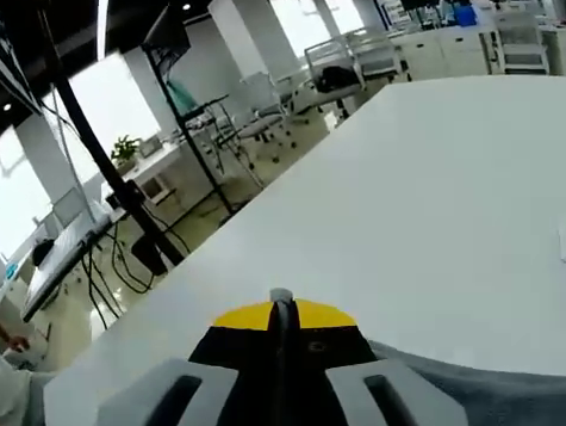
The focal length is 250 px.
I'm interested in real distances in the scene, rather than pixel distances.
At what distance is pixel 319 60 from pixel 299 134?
111.4 cm

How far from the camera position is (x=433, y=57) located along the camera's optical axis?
1693 mm

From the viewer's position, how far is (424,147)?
1.126 feet

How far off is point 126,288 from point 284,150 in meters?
2.32

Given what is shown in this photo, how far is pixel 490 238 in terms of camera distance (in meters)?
0.18

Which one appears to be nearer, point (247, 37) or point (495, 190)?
point (495, 190)

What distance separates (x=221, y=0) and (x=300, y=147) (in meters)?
3.02

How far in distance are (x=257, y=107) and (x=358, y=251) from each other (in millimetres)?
3040

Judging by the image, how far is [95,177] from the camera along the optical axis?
3.39 m

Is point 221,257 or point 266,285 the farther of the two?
point 221,257

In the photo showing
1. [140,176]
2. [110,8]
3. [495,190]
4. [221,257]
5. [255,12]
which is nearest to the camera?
[495,190]

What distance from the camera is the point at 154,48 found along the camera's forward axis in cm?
123.8

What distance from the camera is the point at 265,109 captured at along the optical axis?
2.81 metres

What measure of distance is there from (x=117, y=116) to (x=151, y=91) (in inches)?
30.58

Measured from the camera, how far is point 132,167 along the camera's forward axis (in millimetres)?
2236

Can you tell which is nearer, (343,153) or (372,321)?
(372,321)

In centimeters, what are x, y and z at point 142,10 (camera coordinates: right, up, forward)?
(-218.0, 307.3, 250.4)

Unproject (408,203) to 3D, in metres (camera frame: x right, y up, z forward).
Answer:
(0.146, 0.009, 0.271)

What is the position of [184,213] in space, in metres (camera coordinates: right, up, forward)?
(-1.137, -0.013, 2.776)

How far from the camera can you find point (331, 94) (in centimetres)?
213.2

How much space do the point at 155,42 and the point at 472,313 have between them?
1848 mm

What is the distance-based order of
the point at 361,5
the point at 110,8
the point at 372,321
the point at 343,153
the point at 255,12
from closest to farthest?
the point at 372,321, the point at 343,153, the point at 110,8, the point at 255,12, the point at 361,5

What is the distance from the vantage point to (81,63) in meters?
2.75
